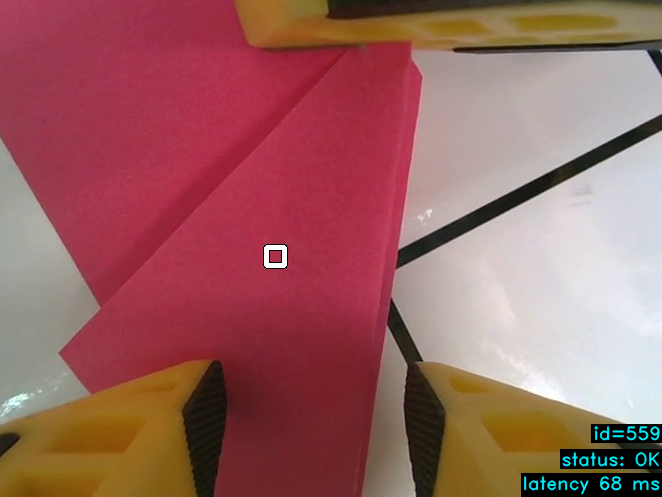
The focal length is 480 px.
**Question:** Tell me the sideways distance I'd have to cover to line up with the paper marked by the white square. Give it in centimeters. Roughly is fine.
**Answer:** Left by 1cm.

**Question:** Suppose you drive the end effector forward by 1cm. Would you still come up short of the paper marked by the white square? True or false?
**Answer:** True.

